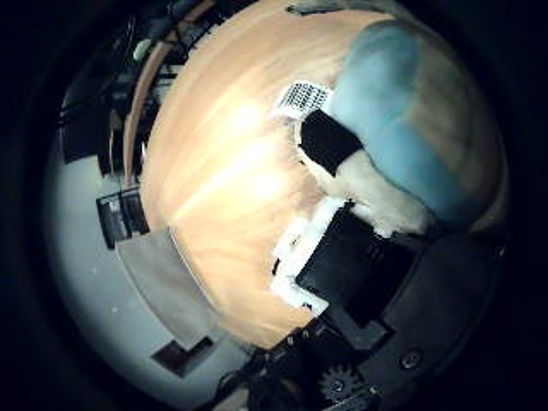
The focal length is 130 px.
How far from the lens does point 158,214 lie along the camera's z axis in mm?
335

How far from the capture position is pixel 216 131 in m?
0.125

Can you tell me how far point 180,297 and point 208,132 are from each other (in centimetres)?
37.3

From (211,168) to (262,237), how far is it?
3.91 inches

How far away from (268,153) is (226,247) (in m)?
0.136

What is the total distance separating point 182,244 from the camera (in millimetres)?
269

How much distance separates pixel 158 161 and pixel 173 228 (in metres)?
0.170

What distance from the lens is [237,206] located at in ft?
0.449

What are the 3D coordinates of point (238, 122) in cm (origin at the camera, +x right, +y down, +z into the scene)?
(-3.1, -7.6, 10.9)

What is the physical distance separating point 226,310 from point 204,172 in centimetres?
35.8

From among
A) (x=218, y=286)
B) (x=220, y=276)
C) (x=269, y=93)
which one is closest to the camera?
(x=269, y=93)

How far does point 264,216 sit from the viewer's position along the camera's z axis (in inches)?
4.82

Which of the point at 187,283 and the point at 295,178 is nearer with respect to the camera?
the point at 295,178

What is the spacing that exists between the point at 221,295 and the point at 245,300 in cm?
9.1

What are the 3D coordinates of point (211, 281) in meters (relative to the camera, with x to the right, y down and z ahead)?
(-0.135, 0.179, 0.244)

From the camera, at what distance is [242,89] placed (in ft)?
0.320

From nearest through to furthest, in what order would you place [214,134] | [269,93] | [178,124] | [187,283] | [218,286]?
[269,93] → [214,134] → [178,124] → [218,286] → [187,283]

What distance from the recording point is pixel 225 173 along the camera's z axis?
134mm

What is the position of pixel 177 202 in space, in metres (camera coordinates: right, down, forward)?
(-0.187, 0.002, 0.220)

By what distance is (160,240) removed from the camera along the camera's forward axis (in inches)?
9.87

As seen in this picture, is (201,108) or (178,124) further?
(178,124)

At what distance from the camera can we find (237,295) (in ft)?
0.670

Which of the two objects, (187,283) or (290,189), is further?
(187,283)
